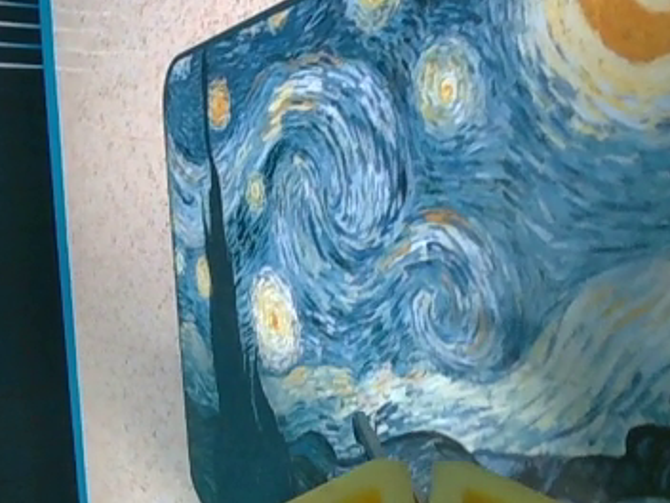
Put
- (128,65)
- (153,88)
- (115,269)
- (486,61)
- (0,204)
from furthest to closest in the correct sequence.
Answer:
1. (0,204)
2. (115,269)
3. (128,65)
4. (153,88)
5. (486,61)

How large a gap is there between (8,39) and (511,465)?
70.2 centimetres

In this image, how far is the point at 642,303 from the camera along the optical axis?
0.087m

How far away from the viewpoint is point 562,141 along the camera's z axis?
95mm

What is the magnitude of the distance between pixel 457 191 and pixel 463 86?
0.016 metres

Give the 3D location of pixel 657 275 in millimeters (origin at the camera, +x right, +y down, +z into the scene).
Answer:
(38, 3, 84)

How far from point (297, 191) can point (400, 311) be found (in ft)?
0.131

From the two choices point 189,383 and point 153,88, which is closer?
point 189,383

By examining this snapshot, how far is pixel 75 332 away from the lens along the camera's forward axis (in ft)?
2.132

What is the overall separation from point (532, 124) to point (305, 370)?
8.2cm

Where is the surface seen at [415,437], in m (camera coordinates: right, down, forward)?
(0.014, 0.032, 0.129)

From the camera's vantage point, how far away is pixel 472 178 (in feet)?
0.361

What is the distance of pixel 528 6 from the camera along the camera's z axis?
3.83 inches

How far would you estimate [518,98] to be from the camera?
100 millimetres

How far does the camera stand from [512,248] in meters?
0.104

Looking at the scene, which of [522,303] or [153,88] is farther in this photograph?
[153,88]

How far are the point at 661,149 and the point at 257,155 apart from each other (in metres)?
0.103

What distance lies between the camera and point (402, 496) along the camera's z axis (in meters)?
0.081

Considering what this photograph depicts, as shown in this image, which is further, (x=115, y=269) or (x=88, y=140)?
(x=88, y=140)

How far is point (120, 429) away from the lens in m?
0.557

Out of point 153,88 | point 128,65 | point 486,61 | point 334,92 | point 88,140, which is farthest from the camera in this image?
point 88,140

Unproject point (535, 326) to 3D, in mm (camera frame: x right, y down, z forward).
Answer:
(28, 10, 102)
